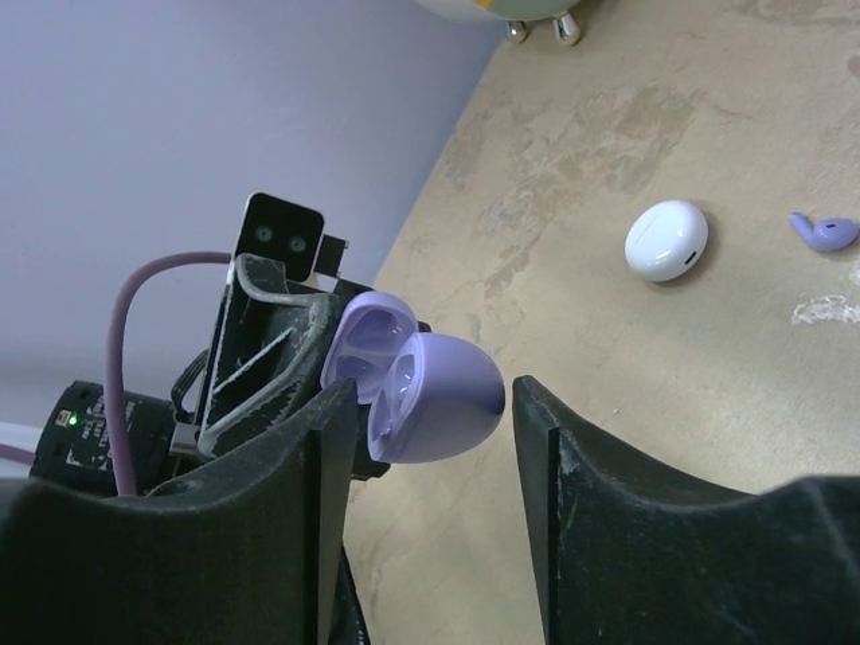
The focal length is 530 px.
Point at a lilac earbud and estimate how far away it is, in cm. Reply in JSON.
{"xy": [835, 234], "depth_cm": 23.5}
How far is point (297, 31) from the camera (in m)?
0.626
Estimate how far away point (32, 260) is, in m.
0.628
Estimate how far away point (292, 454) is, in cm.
8.9
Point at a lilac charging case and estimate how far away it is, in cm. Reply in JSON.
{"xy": [432, 389], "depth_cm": 13.0}
